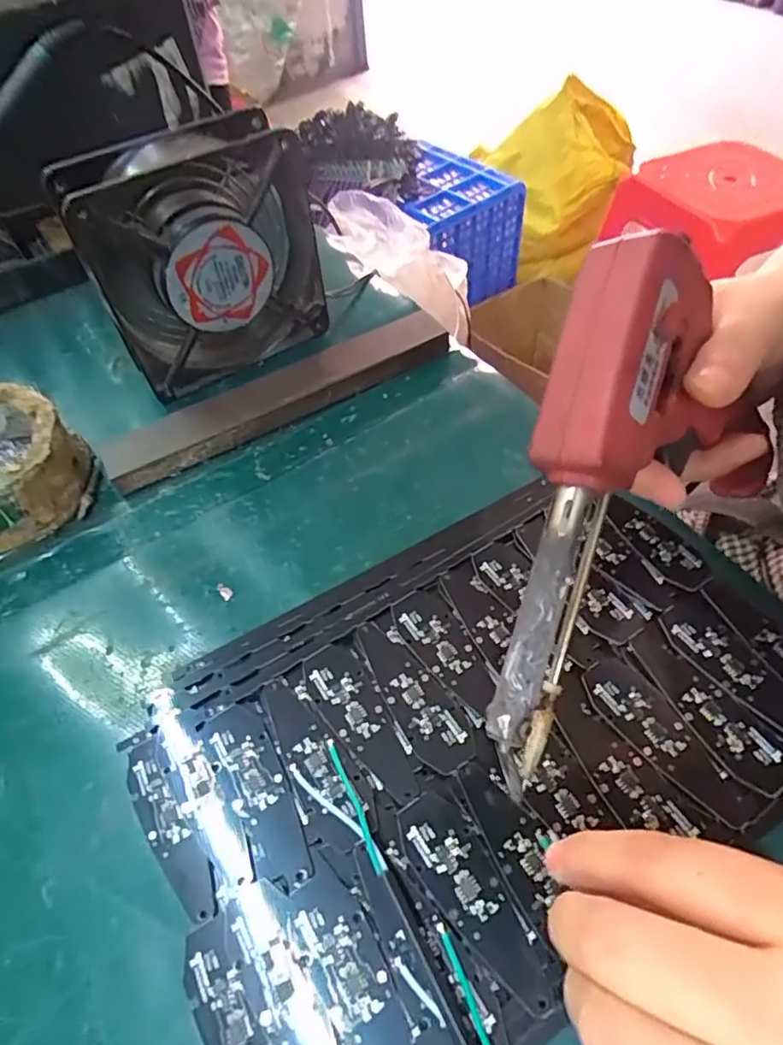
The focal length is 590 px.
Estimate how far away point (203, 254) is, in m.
0.306
